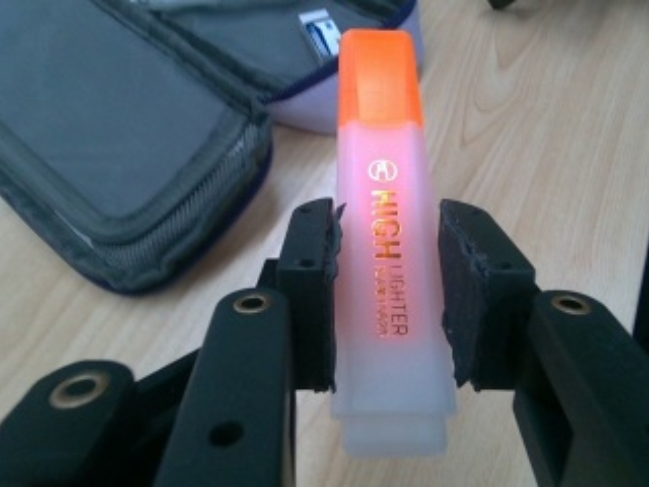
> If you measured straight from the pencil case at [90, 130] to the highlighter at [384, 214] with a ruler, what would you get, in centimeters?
17.0
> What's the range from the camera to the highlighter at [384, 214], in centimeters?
9.7
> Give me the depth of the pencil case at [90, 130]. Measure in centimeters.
20.9
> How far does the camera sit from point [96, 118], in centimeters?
21.1
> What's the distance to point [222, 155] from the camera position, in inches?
7.6
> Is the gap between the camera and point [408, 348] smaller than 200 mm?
Yep.
